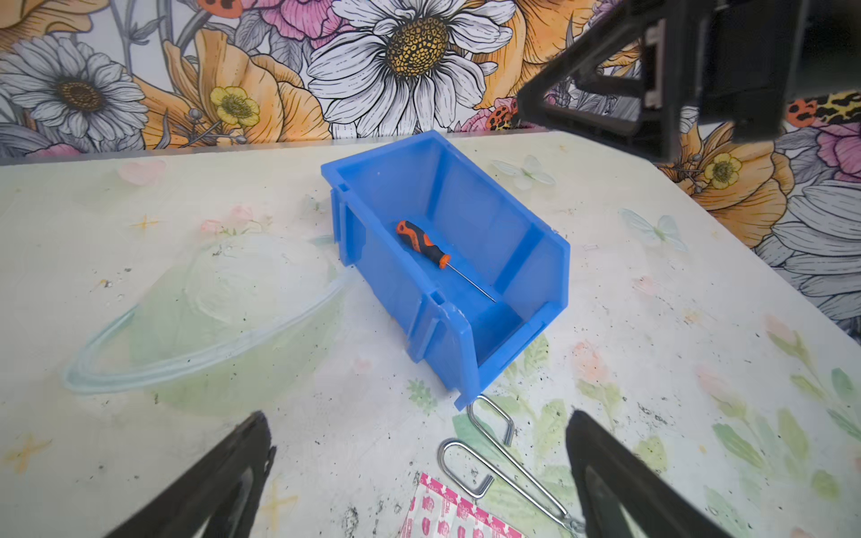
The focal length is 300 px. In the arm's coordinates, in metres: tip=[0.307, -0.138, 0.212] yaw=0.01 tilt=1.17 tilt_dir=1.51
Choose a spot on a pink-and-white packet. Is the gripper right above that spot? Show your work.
Pink-and-white packet: pixel (447, 512)
Going straight down, the gripper lands at: (378, 493)
Error right in the image ≈ 0.056 m
Error up in the image ≈ -0.012 m
Image right, in the arm's axes = (cos(yaw), sin(yaw)) = (cos(0.01), sin(0.01)) = (1.000, 0.010)
Image up, in the arm's axes = (-sin(yaw), cos(yaw)) = (-0.010, 1.000)
Move = error right · image right + error up · image up = 0.056 · (1.000, 0.010) + (-0.012) · (-0.010, 1.000) = (0.056, -0.011) m
Goal = tip + move = (0.307, -0.138) + (0.056, -0.011) = (0.363, -0.149) m
Length of the move = √(0.056² + (-0.011)²) = 0.057 m
Lined up (within 0.02 m)? 0.057 ≥ 0.02, so no
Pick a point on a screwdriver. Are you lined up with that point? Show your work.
Screwdriver: pixel (423, 243)
Going straight down, the gripper lands at: (378, 493)
Error right in the image ≈ 0.035 m
Error up in the image ≈ 0.240 m
Image right, in the arm's axes = (cos(yaw), sin(yaw)) = (cos(0.01), sin(0.01)) = (1.000, 0.010)
Image up, in the arm's axes = (-sin(yaw), cos(yaw)) = (-0.010, 1.000)
Move = error right · image right + error up · image up = 0.035 · (1.000, 0.010) + 0.240 · (-0.010, 1.000) = (0.033, 0.240) m
Goal = tip + move = (0.307, -0.138) + (0.033, 0.240) = (0.340, 0.102) m
Length of the move = √(0.033² + 0.240²) = 0.242 m
Lined up (within 0.02 m)? 0.242 ≥ 0.02, so no
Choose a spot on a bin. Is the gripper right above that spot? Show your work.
Bin: pixel (465, 205)
Going straight down, the gripper lands at: (378, 493)
Error right in the image ≈ 0.080 m
Error up in the image ≈ 0.258 m
Image right, in the arm's axes = (cos(yaw), sin(yaw)) = (cos(0.01), sin(0.01)) = (1.000, 0.010)
Image up, in the arm's axes = (-sin(yaw), cos(yaw)) = (-0.010, 1.000)
Move = error right · image right + error up · image up = 0.080 · (1.000, 0.010) + 0.258 · (-0.010, 1.000) = (0.077, 0.259) m
Goal = tip + move = (0.307, -0.138) + (0.077, 0.259) = (0.384, 0.121) m
Length of the move = √(0.077² + 0.259²) = 0.270 m
Lined up (within 0.02 m)? 0.270 ≥ 0.02, so no
